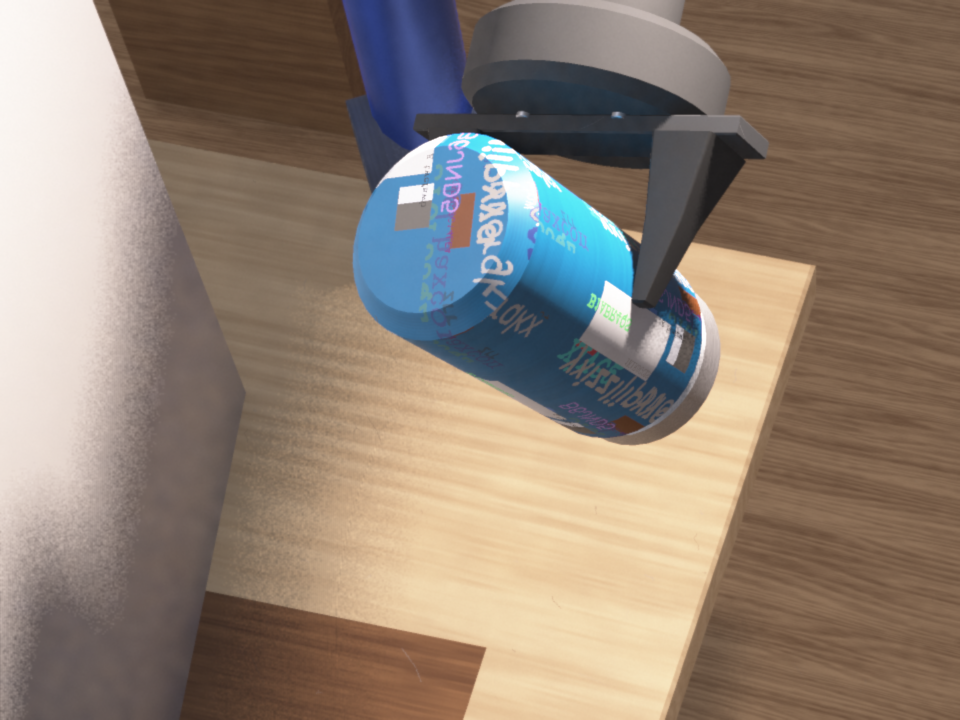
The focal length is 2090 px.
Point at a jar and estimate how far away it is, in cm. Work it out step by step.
Position in the image: (530, 293)
Edges: (478, 379), (599, 214)
Apparent size = √((599 − 478)² + (379 − 214)²) = 205 px
Actual size ≈ 5.9 cm
Distance = focal length × actual size ÷ apparent size = 2090 × 5.9 ÷ 205 = 60.2 cm
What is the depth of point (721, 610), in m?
2.027
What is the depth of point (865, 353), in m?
2.181
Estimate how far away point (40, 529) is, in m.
0.806
